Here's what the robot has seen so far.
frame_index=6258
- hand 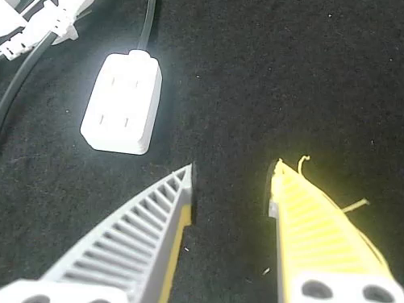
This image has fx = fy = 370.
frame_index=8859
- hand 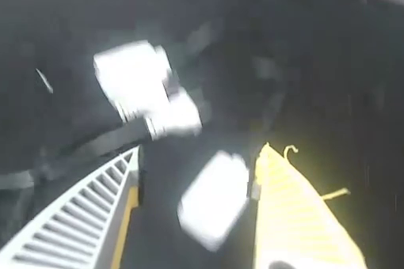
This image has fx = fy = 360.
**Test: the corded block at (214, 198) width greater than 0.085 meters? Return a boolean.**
False

